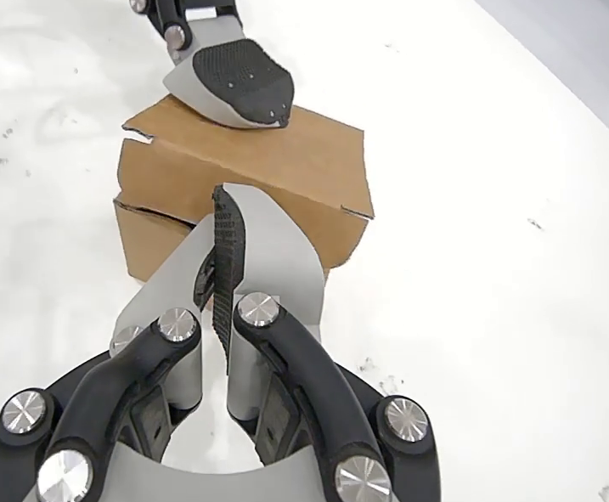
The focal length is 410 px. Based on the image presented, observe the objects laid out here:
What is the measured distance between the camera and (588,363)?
27.4cm

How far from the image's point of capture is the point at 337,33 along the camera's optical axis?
0.328 m

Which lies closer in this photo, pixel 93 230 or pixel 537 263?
pixel 93 230

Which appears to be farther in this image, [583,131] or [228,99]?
[583,131]

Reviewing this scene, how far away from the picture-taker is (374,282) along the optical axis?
0.252m

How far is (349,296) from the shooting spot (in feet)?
0.802

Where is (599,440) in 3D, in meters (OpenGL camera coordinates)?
(0.162, -0.105, -0.256)

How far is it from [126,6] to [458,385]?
344 millimetres

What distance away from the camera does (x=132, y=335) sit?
0.087 m

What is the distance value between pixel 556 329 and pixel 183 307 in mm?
257

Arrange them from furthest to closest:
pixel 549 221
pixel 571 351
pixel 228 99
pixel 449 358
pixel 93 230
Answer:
1. pixel 549 221
2. pixel 571 351
3. pixel 449 358
4. pixel 93 230
5. pixel 228 99

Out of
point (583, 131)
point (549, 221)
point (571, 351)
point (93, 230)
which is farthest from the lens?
point (583, 131)

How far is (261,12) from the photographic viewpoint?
0.316 m

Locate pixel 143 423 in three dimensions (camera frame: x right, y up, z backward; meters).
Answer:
(-0.032, -0.034, -0.079)

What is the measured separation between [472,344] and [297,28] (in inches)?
10.28

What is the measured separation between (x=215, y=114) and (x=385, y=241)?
0.149 m

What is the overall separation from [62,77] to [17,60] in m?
0.035

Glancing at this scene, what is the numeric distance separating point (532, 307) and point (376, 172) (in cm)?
12.7

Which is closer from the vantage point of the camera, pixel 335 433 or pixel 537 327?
pixel 335 433

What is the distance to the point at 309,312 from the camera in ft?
0.344

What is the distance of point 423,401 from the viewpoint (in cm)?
23.4

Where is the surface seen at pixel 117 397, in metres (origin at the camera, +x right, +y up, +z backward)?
(-0.033, -0.026, -0.070)

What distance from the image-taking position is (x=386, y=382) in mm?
232
